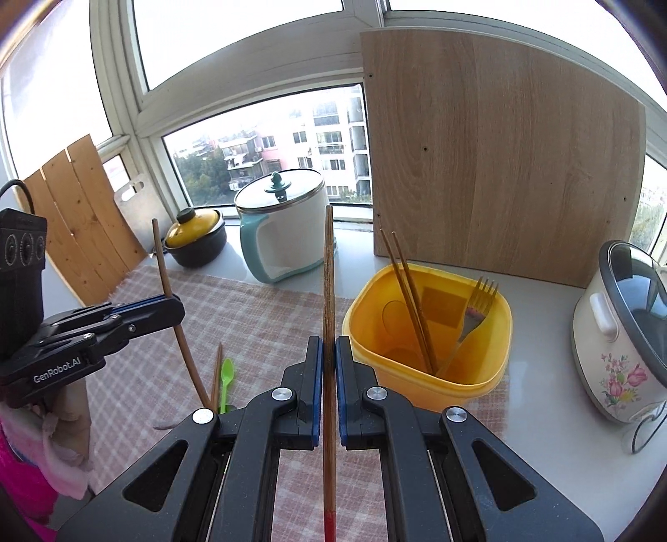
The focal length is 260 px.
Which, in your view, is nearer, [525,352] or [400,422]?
[400,422]

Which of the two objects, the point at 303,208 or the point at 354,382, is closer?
the point at 354,382

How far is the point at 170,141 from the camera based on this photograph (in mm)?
606

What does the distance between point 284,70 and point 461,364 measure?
549mm

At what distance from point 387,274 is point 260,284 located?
0.969ft

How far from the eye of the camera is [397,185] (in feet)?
1.292

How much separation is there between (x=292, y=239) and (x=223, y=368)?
236 millimetres

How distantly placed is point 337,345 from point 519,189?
0.396 meters

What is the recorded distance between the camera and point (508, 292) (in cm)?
37.0

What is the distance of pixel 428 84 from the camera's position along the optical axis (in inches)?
10.87

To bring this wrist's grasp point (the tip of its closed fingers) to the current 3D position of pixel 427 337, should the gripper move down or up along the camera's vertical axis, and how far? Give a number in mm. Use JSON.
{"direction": "down", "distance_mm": 26}

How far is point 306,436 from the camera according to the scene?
0.065 meters

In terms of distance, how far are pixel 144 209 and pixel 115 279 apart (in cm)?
23.1

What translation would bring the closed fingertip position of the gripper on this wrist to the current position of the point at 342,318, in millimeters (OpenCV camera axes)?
(19, 26, 260)

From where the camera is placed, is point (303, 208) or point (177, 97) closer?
point (303, 208)

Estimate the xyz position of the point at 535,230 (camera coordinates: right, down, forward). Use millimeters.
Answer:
(354, -81, 328)

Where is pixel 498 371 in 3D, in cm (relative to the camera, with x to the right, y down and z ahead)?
(12.6, 7.0, 15.1)

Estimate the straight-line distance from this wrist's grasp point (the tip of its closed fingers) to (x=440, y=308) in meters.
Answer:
0.180

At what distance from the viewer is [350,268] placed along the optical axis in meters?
0.475

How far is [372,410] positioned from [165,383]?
41.1cm

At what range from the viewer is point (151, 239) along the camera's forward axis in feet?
2.185

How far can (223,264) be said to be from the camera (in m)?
0.552

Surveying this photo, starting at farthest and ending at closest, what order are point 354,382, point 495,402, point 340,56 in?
point 340,56 > point 495,402 > point 354,382

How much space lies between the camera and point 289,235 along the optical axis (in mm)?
416

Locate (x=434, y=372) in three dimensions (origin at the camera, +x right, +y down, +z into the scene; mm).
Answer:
(115, 103, 251)

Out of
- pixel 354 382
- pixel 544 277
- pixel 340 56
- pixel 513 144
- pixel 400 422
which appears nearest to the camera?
pixel 400 422

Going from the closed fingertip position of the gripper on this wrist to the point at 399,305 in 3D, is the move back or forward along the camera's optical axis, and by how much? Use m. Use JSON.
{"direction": "forward", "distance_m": 0.147}
